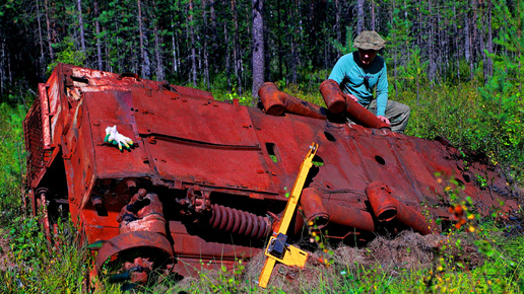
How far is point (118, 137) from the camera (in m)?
4.094
